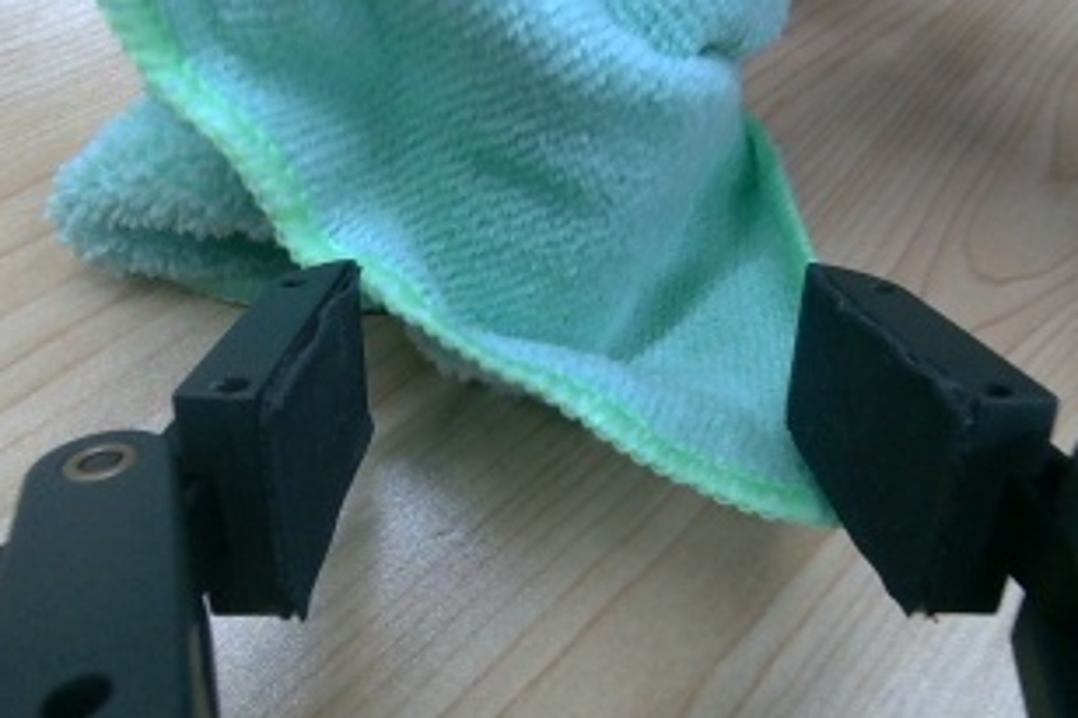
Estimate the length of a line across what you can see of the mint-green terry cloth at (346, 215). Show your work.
True size ≈ 12.9 cm
Edge pixels: (54, 215), (796, 215)
Size in pixels = 796 − 54 = 742 px
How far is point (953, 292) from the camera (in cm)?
15.8
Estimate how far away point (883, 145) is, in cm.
17.6
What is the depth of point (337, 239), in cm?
10.8
